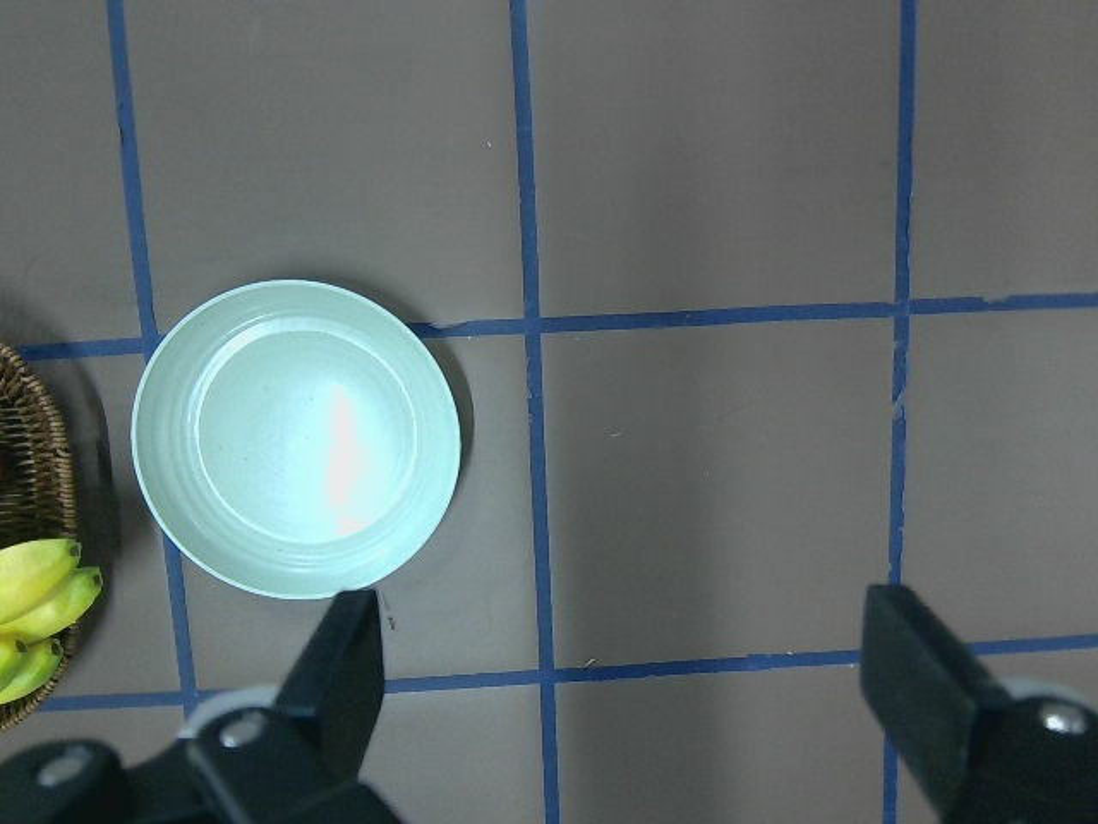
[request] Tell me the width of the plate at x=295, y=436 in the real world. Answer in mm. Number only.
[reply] 195
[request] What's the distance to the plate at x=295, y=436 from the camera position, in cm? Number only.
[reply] 50.5
